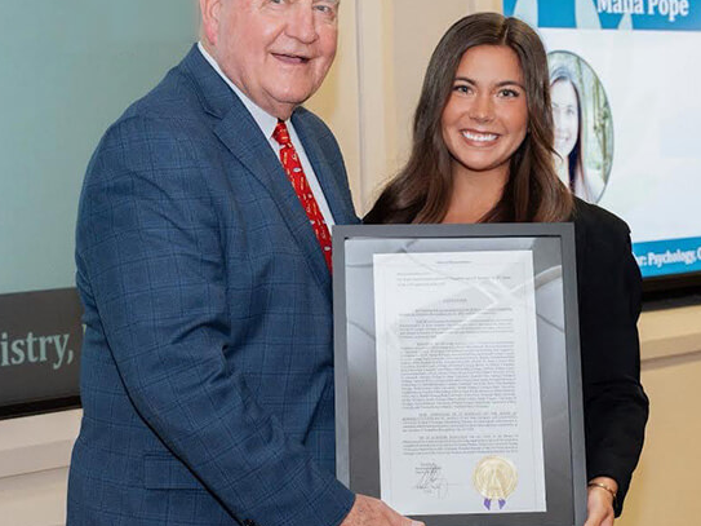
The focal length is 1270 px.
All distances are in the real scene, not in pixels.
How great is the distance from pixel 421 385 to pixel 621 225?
1.48 feet

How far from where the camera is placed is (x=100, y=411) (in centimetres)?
186

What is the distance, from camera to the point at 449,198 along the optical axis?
221cm

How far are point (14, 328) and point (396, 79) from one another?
1.15m

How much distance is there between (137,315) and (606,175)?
8.14ft

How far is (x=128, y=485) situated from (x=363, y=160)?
145cm

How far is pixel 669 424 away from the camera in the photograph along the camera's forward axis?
3.92 metres

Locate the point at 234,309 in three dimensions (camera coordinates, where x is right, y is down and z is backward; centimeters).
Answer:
(-16, 6, -177)

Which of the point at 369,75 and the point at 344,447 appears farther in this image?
the point at 369,75

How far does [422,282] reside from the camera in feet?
6.29

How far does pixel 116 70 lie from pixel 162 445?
1244 mm

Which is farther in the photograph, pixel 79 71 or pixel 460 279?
pixel 79 71

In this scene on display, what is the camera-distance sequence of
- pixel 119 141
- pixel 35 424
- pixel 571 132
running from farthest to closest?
pixel 571 132
pixel 35 424
pixel 119 141

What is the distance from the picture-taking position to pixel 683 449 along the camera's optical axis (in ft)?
13.0

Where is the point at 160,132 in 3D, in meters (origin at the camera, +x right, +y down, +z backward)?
(-0.26, -0.18, -1.77)

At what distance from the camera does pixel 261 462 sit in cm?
173

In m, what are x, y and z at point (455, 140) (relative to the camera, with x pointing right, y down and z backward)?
(0.18, -0.21, -2.15)

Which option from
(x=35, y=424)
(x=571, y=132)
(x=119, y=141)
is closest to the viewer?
(x=119, y=141)

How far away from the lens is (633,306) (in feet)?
6.88

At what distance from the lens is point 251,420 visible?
174 centimetres

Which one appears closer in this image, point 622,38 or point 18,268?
point 18,268

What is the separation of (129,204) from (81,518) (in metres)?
0.48

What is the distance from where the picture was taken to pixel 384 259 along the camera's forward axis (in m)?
1.91
